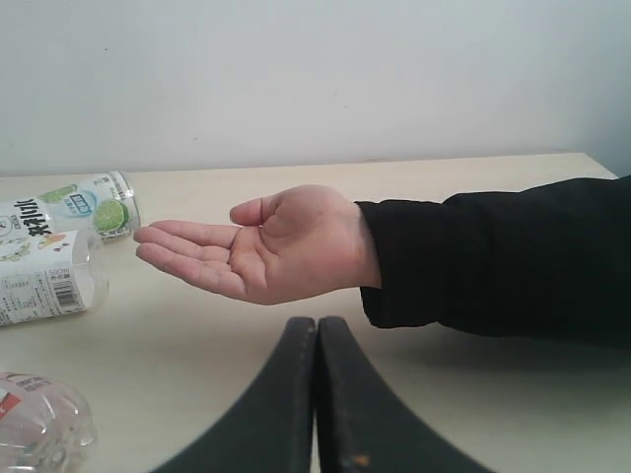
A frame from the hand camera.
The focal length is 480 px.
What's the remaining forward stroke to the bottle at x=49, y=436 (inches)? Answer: 6.1 inches
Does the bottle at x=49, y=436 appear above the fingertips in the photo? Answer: no
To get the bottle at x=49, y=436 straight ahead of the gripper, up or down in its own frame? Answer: down
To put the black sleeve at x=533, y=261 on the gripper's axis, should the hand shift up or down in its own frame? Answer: down
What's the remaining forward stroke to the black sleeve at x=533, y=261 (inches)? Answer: 5.8 inches
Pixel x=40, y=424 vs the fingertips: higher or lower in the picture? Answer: lower
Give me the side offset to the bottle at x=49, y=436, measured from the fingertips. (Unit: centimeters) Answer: 17.5 centimeters to the left
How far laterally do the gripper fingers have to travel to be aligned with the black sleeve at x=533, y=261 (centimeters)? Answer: 12.4 centimeters to the right
